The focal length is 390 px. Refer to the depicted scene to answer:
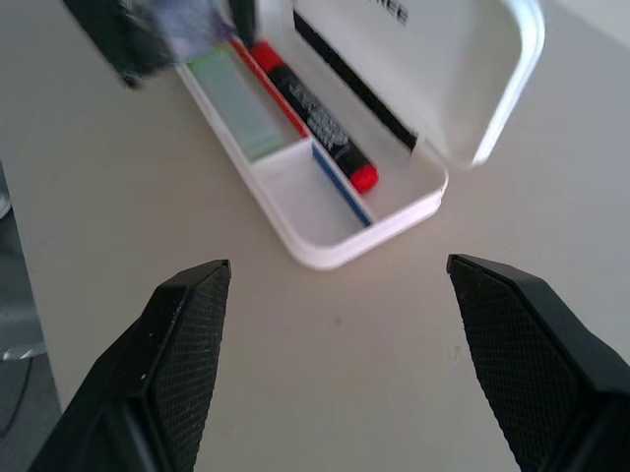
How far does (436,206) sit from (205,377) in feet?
0.51

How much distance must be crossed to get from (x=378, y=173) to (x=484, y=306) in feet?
0.46

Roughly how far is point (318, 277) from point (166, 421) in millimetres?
131

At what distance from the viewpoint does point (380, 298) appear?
7.26 inches

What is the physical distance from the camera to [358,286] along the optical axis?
7.37 inches

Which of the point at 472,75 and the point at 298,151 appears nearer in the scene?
the point at 472,75

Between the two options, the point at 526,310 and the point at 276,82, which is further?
the point at 276,82

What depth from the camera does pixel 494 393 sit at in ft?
0.26

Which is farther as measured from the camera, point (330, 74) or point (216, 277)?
point (330, 74)

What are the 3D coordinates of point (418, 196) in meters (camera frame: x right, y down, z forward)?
(0.058, -0.021, 0.209)

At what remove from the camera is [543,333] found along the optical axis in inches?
2.54

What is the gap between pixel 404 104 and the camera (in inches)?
8.32

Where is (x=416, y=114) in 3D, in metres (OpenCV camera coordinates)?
(0.056, -0.065, 0.207)

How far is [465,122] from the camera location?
17.3cm

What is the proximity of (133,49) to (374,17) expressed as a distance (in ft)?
0.44

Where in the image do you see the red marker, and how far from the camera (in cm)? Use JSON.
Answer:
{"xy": [316, 121], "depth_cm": 21.2}

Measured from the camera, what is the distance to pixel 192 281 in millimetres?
80

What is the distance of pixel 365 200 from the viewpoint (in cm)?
20.9
